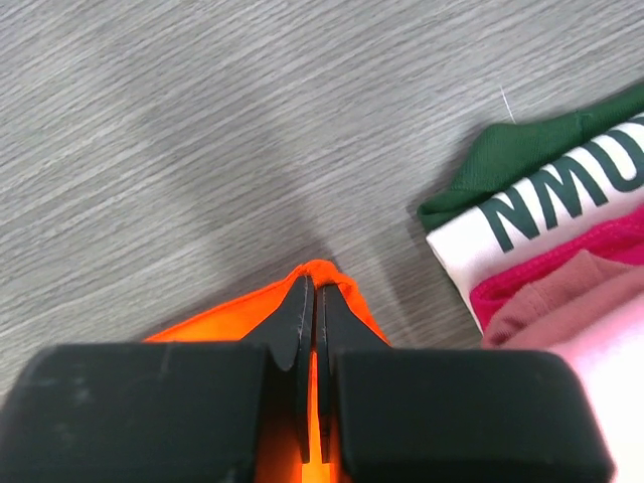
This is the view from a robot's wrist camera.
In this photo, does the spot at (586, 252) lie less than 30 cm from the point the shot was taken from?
yes

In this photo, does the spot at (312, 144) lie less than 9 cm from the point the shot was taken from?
no

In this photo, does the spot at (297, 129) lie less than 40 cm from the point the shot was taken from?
yes

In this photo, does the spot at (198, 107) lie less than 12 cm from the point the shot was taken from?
no

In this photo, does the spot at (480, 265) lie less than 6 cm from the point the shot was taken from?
no

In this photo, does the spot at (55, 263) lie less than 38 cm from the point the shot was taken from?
yes

